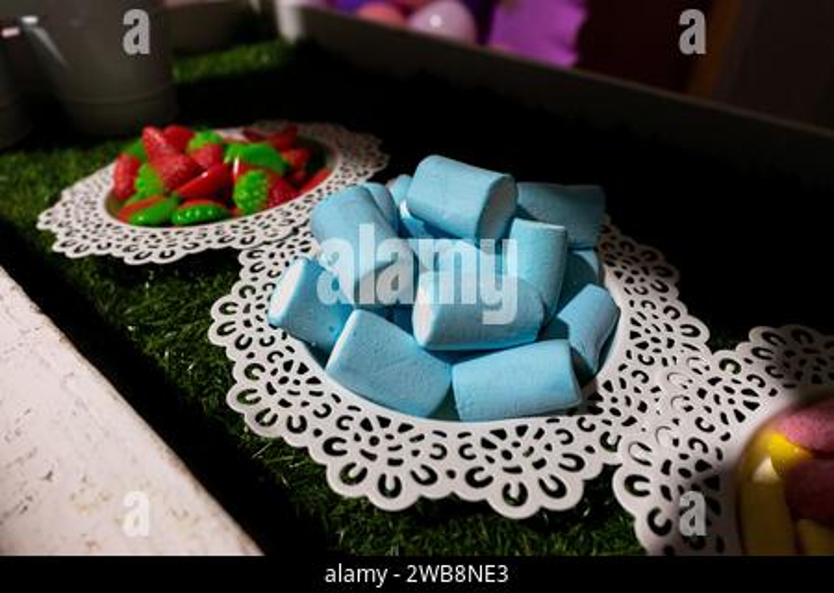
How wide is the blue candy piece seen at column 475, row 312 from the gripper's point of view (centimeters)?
2
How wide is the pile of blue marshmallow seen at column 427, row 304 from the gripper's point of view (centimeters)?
11
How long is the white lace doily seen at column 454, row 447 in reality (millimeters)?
139
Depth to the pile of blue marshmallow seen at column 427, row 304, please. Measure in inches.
10
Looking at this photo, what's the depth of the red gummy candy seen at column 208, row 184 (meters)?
0.39
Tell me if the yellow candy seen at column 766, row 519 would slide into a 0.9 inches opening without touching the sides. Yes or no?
Yes.
